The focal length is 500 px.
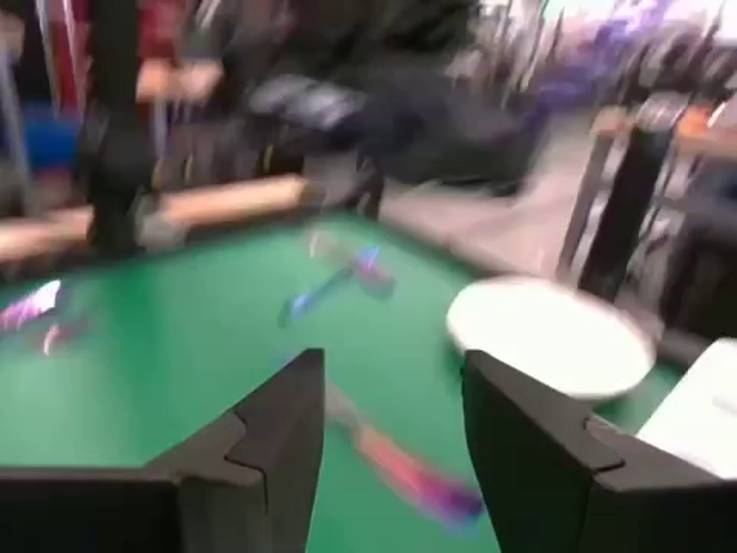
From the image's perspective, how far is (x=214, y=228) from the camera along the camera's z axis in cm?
69.4

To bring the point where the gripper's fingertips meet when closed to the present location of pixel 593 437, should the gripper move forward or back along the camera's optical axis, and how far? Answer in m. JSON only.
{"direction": "back", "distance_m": 0.042}

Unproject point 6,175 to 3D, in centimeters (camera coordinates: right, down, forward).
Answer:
(-154.9, -43.1, 204.0)

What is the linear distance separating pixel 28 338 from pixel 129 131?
0.24m

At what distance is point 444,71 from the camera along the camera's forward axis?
0.28 metres

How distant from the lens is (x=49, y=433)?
0.35m

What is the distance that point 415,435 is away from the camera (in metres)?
0.40

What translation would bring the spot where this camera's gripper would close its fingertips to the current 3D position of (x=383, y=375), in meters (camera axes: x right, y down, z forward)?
(0.007, 0.073, 0.357)

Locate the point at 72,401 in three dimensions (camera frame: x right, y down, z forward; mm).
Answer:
(-238, 100, 385)

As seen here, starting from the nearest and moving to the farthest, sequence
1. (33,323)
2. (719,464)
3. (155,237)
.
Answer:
(719,464) → (33,323) → (155,237)

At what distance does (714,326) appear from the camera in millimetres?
2380

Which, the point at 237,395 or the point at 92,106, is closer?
the point at 237,395

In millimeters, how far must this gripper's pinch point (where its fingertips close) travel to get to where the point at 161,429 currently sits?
326

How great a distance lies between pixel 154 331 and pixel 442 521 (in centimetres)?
32.3

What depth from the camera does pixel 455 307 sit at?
547mm

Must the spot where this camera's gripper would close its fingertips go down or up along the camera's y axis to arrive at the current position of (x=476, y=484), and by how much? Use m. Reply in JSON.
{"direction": "down", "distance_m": 0.133}

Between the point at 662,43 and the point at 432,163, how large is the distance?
417.6 cm

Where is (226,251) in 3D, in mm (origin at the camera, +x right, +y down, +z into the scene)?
(-193, -34, 664)

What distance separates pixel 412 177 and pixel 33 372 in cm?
37.7

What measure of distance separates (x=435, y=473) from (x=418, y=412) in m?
0.07

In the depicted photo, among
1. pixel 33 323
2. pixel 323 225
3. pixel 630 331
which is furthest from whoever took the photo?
pixel 323 225

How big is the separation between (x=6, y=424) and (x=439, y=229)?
287.1cm

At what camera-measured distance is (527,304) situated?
0.59 m

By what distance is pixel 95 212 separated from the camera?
566mm

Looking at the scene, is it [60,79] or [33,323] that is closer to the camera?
[33,323]

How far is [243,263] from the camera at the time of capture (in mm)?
637

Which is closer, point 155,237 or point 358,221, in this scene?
point 155,237
